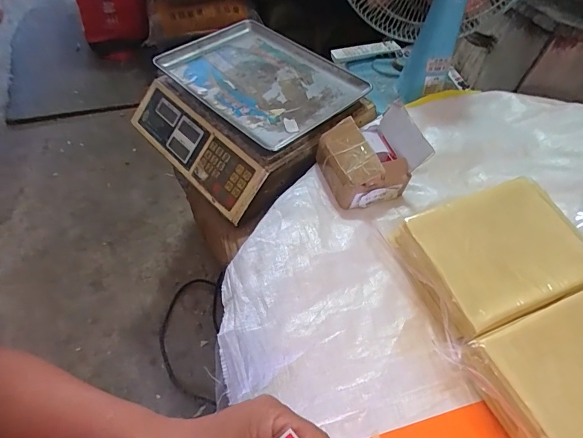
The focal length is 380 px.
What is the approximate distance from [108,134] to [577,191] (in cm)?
137.4

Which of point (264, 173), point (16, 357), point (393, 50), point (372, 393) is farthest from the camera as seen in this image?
point (393, 50)

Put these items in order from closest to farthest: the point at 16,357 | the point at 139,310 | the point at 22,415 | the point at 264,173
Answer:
the point at 22,415
the point at 16,357
the point at 264,173
the point at 139,310

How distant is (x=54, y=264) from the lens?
1.045m

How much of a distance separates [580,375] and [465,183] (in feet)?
0.981

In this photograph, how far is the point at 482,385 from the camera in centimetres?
38.1

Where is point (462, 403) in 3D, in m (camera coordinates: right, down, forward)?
(0.182, 0.196, 0.401)

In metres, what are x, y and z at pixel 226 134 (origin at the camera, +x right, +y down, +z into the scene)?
(-0.107, -0.139, 0.616)

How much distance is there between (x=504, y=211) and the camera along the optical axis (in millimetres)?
472

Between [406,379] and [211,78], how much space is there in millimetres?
562

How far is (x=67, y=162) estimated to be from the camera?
1.253 metres

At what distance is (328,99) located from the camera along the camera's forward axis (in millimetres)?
629

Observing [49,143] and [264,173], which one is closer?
[264,173]

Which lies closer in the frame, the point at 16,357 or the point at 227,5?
the point at 16,357

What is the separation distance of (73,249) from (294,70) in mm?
814

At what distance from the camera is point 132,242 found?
1105mm

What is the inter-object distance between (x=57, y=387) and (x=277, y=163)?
0.389 meters

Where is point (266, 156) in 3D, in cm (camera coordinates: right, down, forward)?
(-3.8, -9.4, 57.1)

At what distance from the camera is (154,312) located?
3.215 feet

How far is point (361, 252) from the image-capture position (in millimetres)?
486

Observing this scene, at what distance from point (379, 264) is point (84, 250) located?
36.00 inches

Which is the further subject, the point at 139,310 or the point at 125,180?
the point at 125,180

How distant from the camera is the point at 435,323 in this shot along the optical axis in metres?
0.448
